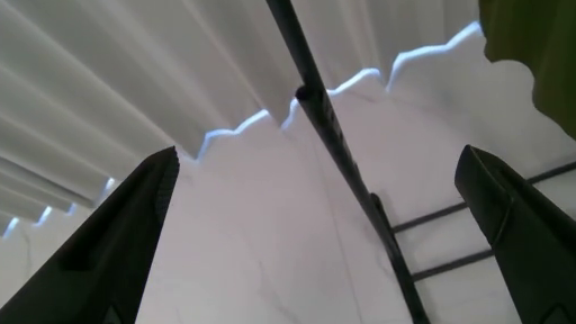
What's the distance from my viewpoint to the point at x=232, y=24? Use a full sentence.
The point at x=232, y=24 lies at roughly 108.4cm from the camera.
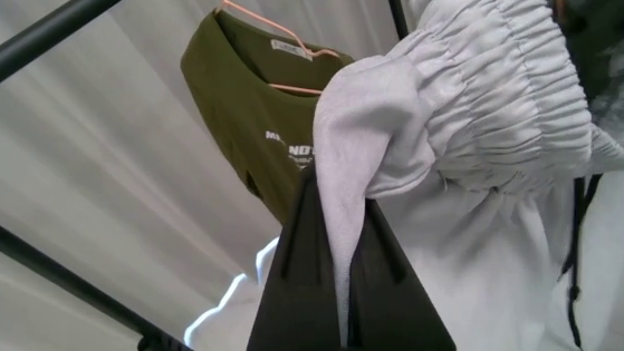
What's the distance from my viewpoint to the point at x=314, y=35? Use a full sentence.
The point at x=314, y=35 lies at roughly 134.7cm from the camera.
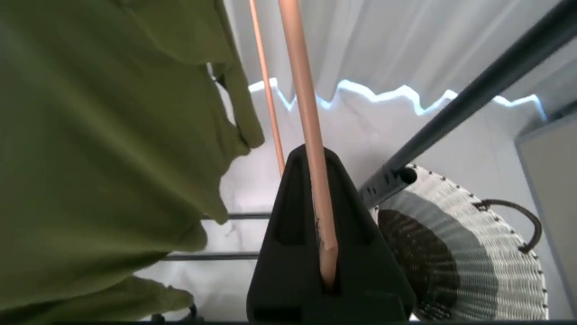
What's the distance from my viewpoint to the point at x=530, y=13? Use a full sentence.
The point at x=530, y=13 lies at roughly 88.1cm from the camera.
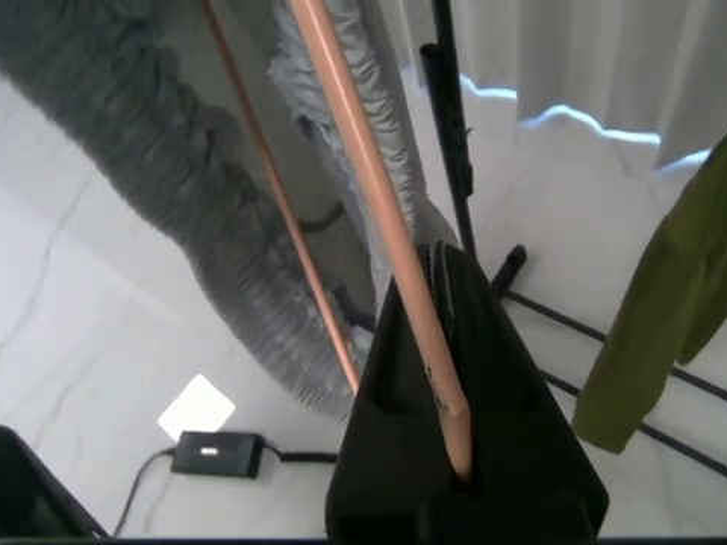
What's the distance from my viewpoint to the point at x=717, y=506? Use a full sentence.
The point at x=717, y=506 lies at roughly 87.0cm from the camera.
